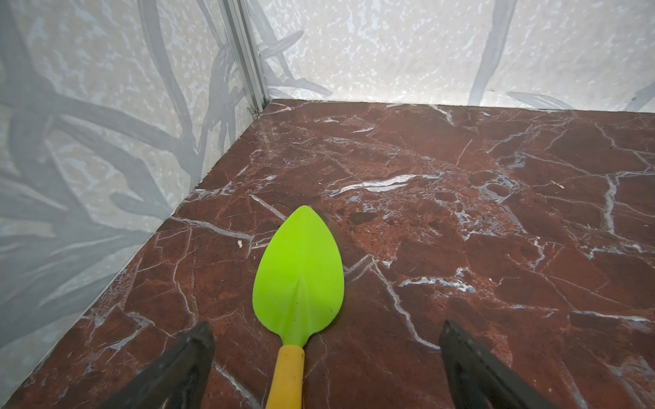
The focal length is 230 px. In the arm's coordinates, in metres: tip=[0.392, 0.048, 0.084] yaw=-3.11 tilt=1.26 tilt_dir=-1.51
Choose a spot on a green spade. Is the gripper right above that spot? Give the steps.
Green spade: pixel (299, 280)
Where the gripper would land: (335, 378)
Error right in the image ~ -0.025 m
Error up in the image ~ 0.059 m
Image right, in the arm's axes = (cos(yaw), sin(yaw)) = (cos(-3.11), sin(-3.11)) = (-1.000, -0.032)
Image up, in the arm's axes = (-sin(yaw), cos(yaw)) = (0.032, -1.000)
Move = error right * image right + error up * image up = -0.025 * (-1.000, -0.032) + 0.059 * (0.032, -1.000) = (0.027, -0.058) m
Goal = tip + move = (0.392, 0.048) + (0.027, -0.058) = (0.419, -0.010) m
Distance to move = sqrt(0.027**2 + (-0.058)**2) = 0.064 m
Lined up (within 0.02 m)? 0.064 >= 0.02, so no
